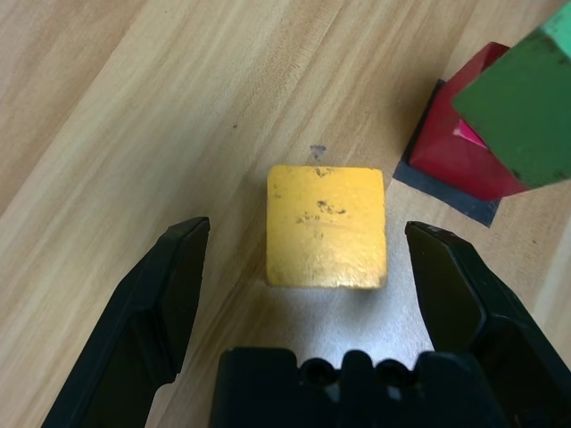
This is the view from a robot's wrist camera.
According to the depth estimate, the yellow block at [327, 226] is eleven centimetres from the camera.
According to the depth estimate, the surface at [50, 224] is fourteen centimetres from the camera.
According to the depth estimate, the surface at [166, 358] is eight centimetres from the camera.
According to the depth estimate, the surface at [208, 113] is sixteen centimetres from the camera.
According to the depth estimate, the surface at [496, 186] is fourteen centimetres from the camera.
